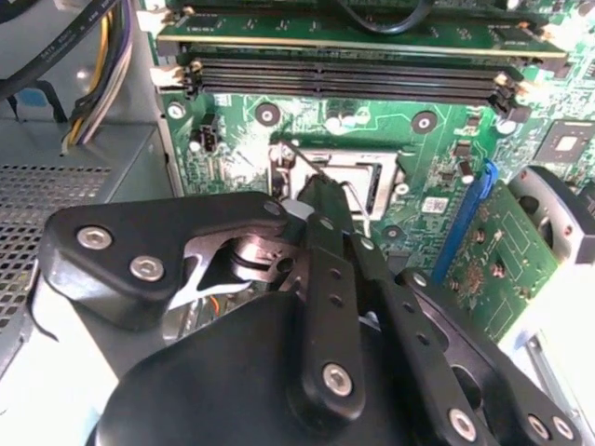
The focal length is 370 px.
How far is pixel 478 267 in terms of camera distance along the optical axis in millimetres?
197

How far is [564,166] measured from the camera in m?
0.192

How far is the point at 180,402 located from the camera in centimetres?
5.7

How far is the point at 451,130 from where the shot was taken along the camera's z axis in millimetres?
181

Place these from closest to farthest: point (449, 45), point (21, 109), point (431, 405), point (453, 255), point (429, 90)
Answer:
point (431, 405), point (449, 45), point (429, 90), point (21, 109), point (453, 255)

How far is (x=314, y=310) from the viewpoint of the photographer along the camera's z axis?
76mm

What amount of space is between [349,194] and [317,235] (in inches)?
3.83

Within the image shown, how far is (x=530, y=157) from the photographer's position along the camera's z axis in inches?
7.46

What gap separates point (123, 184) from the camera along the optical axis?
0.526 feet

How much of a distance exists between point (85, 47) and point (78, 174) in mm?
59

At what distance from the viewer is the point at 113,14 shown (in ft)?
0.471

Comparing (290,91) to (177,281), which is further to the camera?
(290,91)

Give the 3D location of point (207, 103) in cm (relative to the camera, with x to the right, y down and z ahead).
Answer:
(-4.3, -5.7, 17.6)

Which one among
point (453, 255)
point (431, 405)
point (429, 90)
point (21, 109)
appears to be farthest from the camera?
point (453, 255)

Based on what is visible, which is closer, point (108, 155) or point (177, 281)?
point (177, 281)

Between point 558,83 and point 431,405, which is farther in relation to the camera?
point 558,83

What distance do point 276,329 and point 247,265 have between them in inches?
1.47

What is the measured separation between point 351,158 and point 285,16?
0.248ft

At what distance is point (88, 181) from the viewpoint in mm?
159

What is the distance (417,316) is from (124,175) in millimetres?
135

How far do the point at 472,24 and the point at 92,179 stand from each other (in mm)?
167

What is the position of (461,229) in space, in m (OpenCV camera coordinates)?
(0.096, 0.004, 0.215)

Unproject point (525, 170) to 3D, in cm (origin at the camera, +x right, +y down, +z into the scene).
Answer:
(10.4, -2.4, 16.6)
